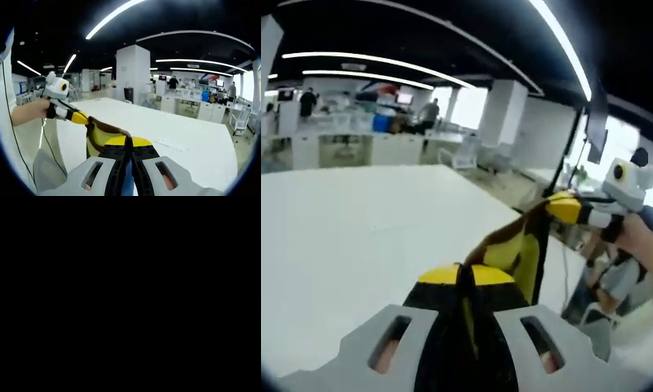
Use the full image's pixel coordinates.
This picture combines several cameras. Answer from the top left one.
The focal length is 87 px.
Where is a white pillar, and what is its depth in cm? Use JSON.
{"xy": [132, 75], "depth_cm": 303.5}
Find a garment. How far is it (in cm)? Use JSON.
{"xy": [100, 137], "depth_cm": 16.9}
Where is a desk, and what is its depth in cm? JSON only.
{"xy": [179, 134], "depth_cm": 56.8}
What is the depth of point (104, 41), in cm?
280.0
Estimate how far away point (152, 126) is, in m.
0.74
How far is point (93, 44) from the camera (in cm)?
289.7
